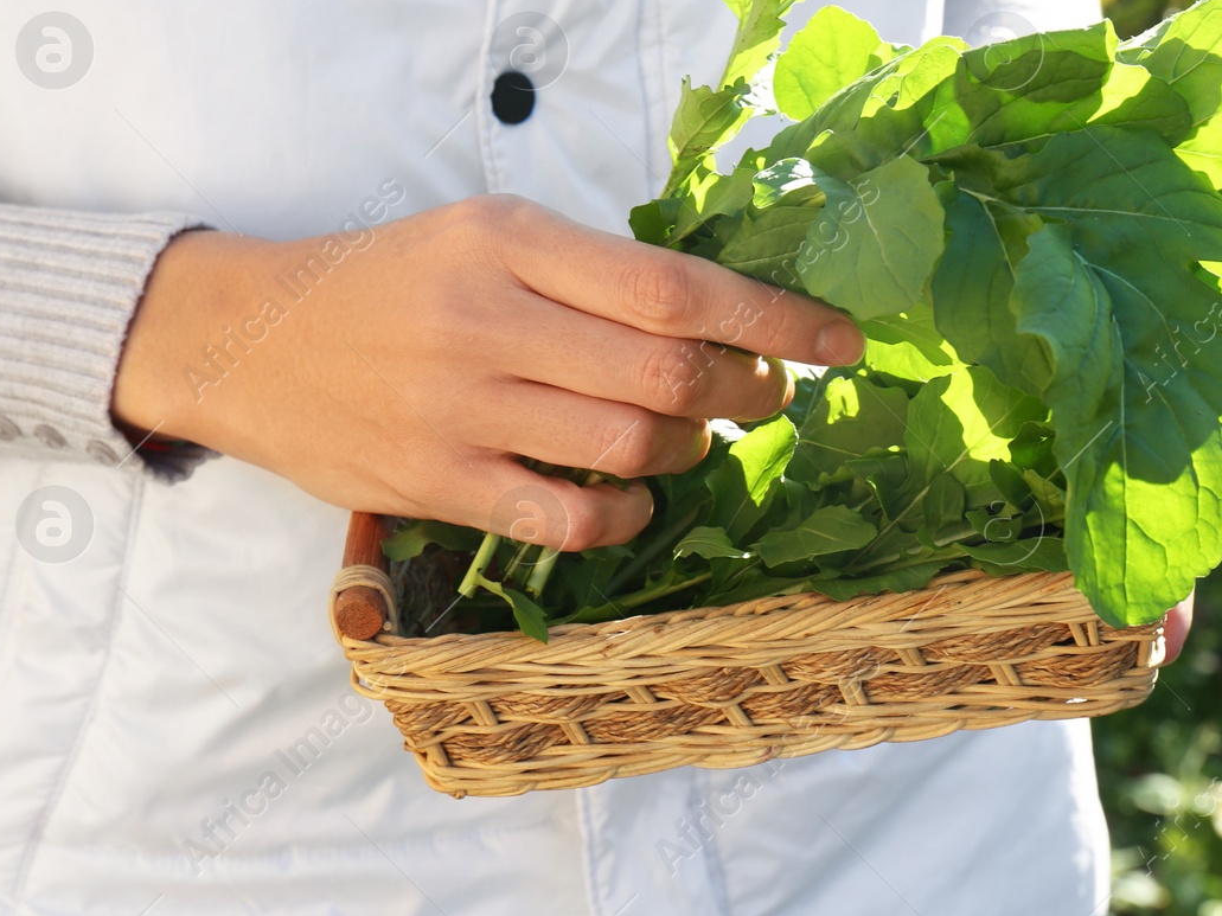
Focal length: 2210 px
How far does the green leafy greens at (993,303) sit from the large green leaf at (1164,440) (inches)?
They're about 1.9 in apart.
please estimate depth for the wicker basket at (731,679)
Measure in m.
0.533 m, roughly.
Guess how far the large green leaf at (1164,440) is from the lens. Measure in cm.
It's about 47.7 cm away.
